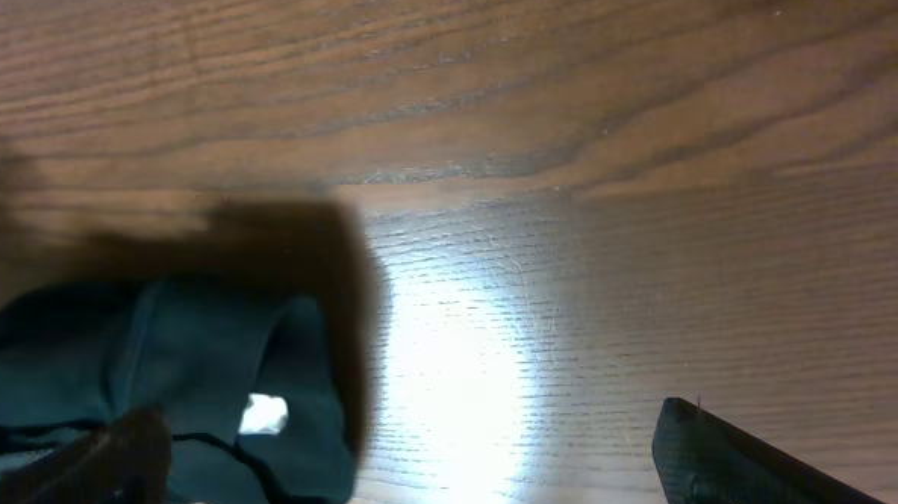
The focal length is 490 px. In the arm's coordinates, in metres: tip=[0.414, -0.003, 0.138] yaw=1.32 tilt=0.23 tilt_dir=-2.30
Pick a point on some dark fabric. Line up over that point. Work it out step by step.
Dark fabric: pixel (96, 348)
Going straight down, the gripper lands at: (474, 236)
Offset right in the image ~ -0.172 m
Offset up in the image ~ -0.050 m
Image right, in the arm's axes = (cos(yaw), sin(yaw)) = (cos(1.32), sin(1.32)) = (0.248, 0.969)
Image up, in the arm's axes = (-sin(yaw), cos(yaw)) = (-0.969, 0.248)
Move = offset right * image right + offset up * image up = -0.172 * (0.248, 0.969) + (-0.050) * (-0.969, 0.248) = (0.006, -0.179) m
Target = tip + move = (0.414, -0.003) + (0.006, -0.179) = (0.420, -0.182) m
Distance to move = sqrt(0.006**2 + (-0.179)**2) = 0.179 m
Lined up already (within 0.02 m)? 0.179 >= 0.02, so no
